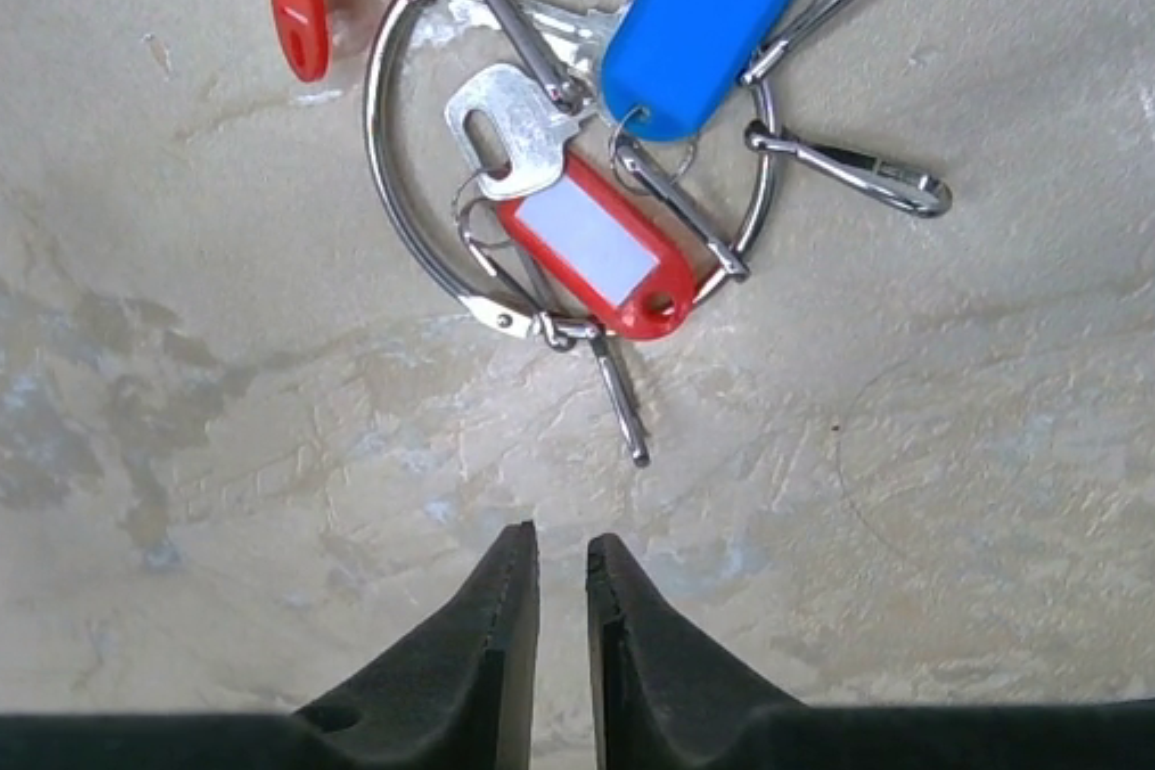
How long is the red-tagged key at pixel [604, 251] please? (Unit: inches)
1.5 in
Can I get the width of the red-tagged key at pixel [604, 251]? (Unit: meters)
0.021 m
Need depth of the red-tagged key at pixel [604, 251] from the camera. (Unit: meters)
0.185 m
